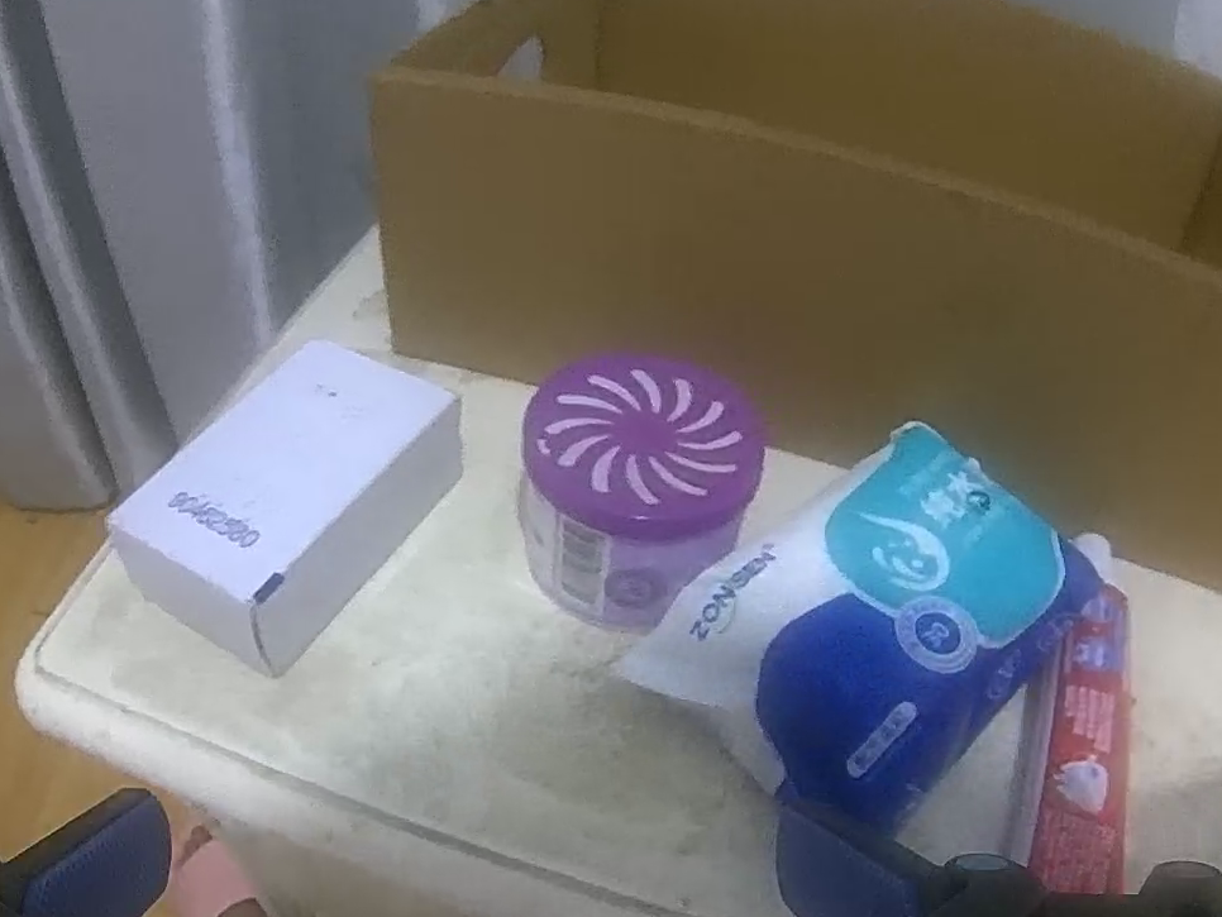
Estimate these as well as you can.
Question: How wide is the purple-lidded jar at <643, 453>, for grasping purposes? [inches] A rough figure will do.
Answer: 2 in

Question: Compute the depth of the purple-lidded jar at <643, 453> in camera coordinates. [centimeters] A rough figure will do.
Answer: 25 cm

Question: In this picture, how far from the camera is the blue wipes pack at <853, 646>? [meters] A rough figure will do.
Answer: 0.20 m

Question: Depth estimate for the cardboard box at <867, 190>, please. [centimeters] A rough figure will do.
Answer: 23 cm

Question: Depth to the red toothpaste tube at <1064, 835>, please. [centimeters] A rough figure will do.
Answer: 21 cm

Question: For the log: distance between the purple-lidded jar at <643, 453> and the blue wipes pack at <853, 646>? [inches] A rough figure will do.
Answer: 3 in

